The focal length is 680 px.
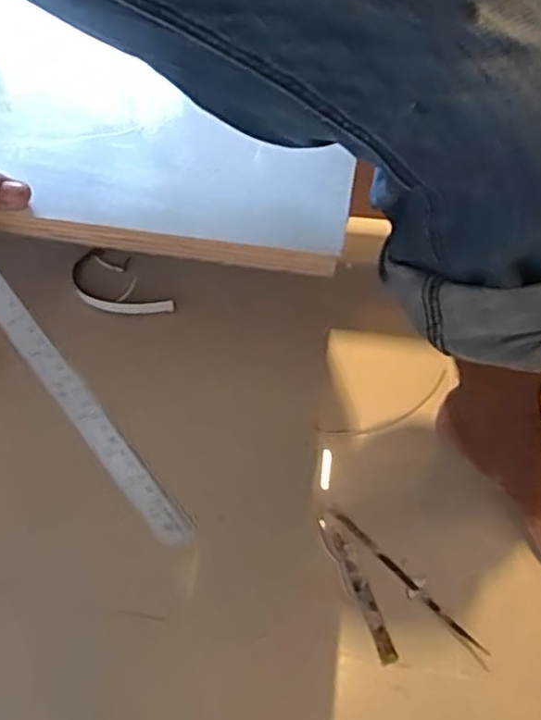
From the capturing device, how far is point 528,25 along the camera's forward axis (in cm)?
27.8

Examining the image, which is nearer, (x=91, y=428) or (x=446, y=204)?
(x=446, y=204)

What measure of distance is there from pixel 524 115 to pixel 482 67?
1.09 inches

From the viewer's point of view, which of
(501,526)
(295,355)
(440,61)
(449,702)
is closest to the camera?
(440,61)

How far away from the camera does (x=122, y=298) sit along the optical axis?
0.806 meters

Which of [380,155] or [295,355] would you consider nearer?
[380,155]

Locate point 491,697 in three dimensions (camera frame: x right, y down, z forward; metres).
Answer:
(0.177, 0.273, 0.597)

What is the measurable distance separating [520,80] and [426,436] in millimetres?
483

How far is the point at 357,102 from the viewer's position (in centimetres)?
32.0

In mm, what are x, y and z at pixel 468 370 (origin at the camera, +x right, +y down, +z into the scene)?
(177, 8, 638)

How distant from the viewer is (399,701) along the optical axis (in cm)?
59.6

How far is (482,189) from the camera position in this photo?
33.4cm

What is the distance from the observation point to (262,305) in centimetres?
82.5

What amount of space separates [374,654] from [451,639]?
67 mm

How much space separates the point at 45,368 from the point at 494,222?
0.924 ft

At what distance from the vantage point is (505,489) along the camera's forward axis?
658mm

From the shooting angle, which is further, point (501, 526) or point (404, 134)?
point (501, 526)

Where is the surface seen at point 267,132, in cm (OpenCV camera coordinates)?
(-0.2, -12.8, 37.7)

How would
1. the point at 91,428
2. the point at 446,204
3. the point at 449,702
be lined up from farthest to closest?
1. the point at 449,702
2. the point at 91,428
3. the point at 446,204

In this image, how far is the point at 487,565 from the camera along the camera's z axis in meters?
0.650

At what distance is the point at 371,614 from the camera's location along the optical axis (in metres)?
0.632

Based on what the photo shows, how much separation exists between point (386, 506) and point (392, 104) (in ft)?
1.494

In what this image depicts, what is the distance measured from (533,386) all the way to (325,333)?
26.2cm
